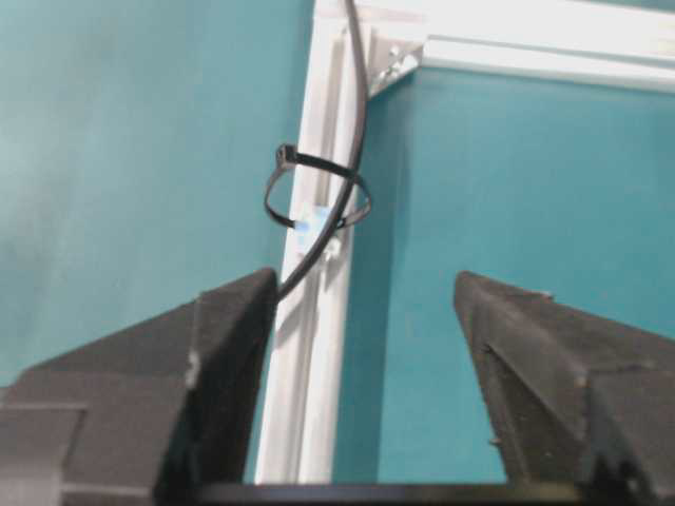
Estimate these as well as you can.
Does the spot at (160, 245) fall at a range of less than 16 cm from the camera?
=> No.
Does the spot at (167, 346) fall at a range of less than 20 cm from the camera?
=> Yes.
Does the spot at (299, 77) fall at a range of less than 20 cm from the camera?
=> No.
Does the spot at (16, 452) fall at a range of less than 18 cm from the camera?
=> Yes.
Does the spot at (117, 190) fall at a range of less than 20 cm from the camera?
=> No.
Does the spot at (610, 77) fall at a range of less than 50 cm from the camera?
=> Yes.
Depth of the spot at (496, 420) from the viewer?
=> 12.7 cm.
